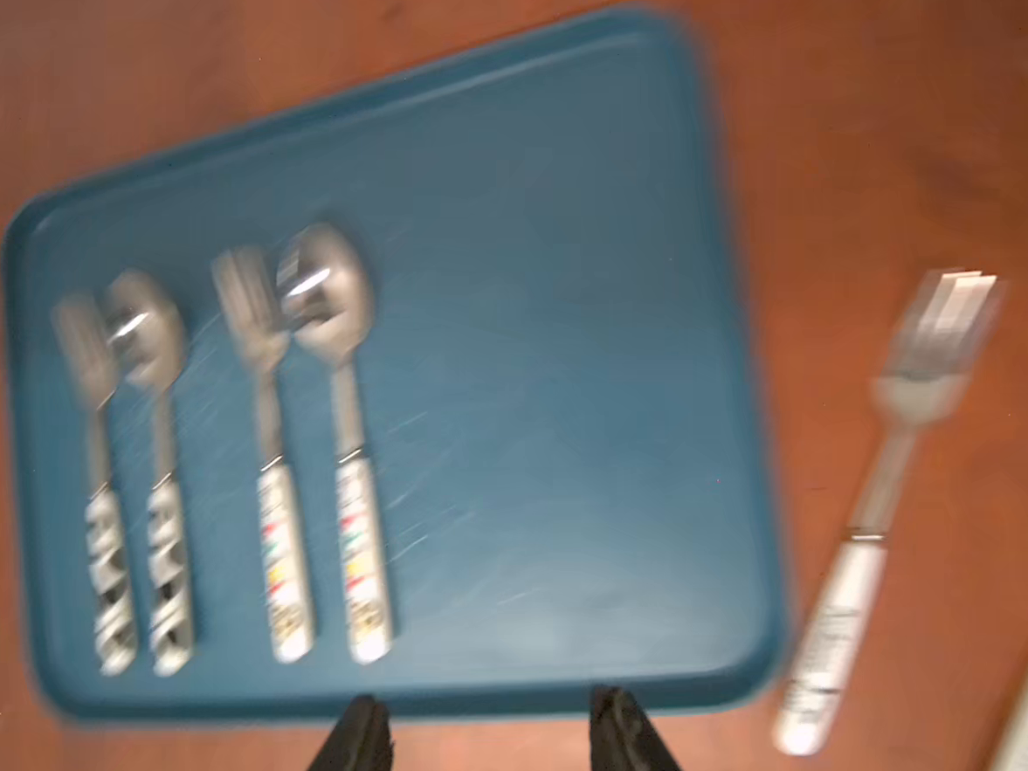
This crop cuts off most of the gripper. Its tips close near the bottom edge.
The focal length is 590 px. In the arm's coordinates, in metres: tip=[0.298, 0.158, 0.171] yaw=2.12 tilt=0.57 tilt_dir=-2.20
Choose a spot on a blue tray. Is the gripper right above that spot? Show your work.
Blue tray: at (516, 173)
Going straight down, the gripper lands at: (595, 547)
Error right in the image ≈ -0.035 m
Error up in the image ≈ 0.156 m
Image right, in the arm's axes = (cos(yaw), sin(yaw)) = (cos(2.12), sin(2.12)) = (-0.522, 0.853)
Image up, in the arm's axes = (-sin(yaw), cos(yaw)) = (-0.853, -0.522)
Move = error right · image right + error up · image up = -0.035 · (-0.522, 0.853) + 0.156 · (-0.853, -0.522) = (-0.115, -0.111) m
Goal = tip + move = (0.298, 0.158) + (-0.115, -0.111) = (0.183, 0.047) m
Distance to move = √((-0.115)² + (-0.111)²) = 0.160 m
Lined up (within 0.02 m)? 0.160 ≥ 0.02, so no
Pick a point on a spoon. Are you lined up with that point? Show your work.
Spoon: at (324, 289)
Going straight down, the gripper lands at: (595, 547)
Error right in the image ≈ -0.130 m
Error up in the image ≈ 0.110 m
Image right, in the arm's axes = (cos(yaw), sin(yaw)) = (cos(2.12), sin(2.12)) = (-0.522, 0.853)
Image up, in the arm's axes = (-sin(yaw), cos(yaw)) = (-0.853, -0.522)
Move = error right · image right + error up · image up = -0.130 · (-0.522, 0.853) + 0.110 · (-0.853, -0.522) = (-0.026, -0.168) m
Goal = tip + move = (0.298, 0.158) + (-0.026, -0.168) = (0.272, -0.010) m
Distance to move = √((-0.026)² + (-0.168)²) = 0.170 m
Lined up (within 0.02 m)? 0.170 ≥ 0.02, so no
